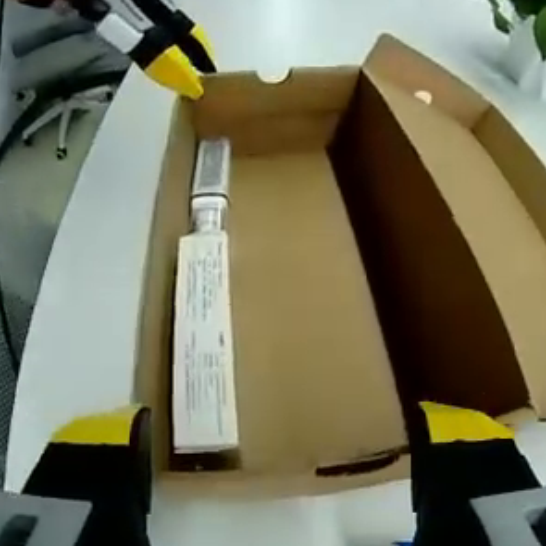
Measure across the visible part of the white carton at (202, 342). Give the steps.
Real size ≈ 2.7 cm
Opposite edges: (174, 342), (232, 342)
Apparent size = 232 − 174 = 58 px
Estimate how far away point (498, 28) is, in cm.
55.8
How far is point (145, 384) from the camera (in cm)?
14.3
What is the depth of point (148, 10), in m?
0.274
